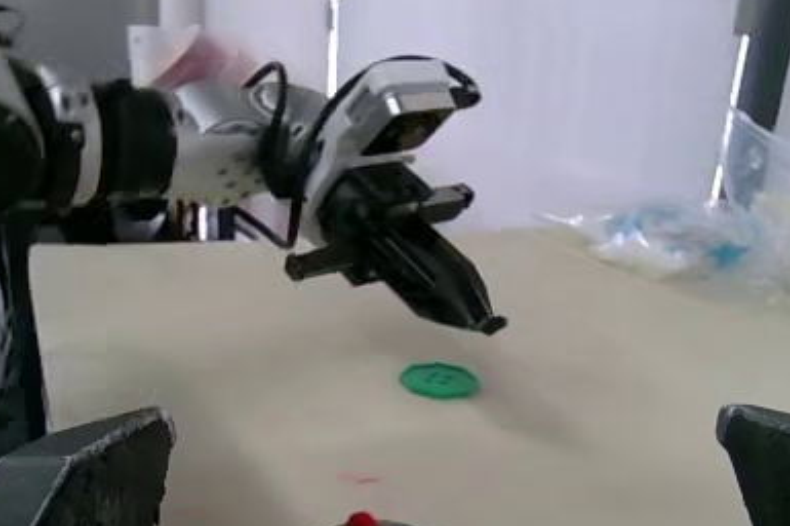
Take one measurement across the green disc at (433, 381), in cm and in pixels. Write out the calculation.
True size ≈ 4.8 cm
Opposite edges: (401, 381), (479, 381)
Size in the image = 479 - 401 = 78 px
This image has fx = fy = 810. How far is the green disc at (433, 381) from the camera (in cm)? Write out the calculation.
Distance from the camera = focal length × true size / size in the image = 810 × 4.8 / 78 = 49.8 cm
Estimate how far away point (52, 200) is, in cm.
39.2
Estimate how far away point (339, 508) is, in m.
0.362
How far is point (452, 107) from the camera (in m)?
0.413
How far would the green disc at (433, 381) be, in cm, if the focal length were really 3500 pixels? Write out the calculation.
Distance from the camera = focal length × true size / size in the image = 3500 × 4.8 / 78 = 215.4 cm
